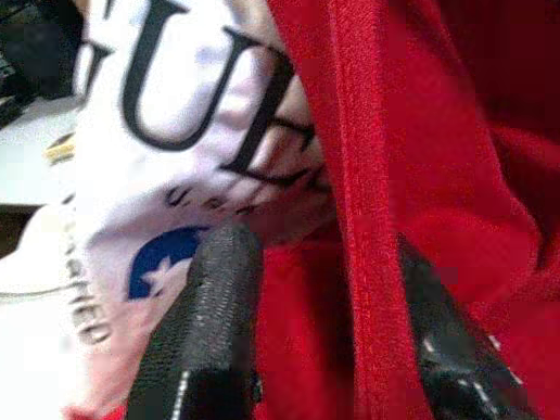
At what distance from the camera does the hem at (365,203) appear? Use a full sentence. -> The camera sees the hem at (365,203) at a depth of 6.3 cm.
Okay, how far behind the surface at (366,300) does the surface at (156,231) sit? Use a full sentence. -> The additional distance from the camera to the surface at (156,231), beyond the surface at (366,300), is 8.1 cm.
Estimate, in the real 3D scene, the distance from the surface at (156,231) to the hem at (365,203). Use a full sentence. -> The actual distance between the surface at (156,231) and the hem at (365,203) is close to 9.7 cm.
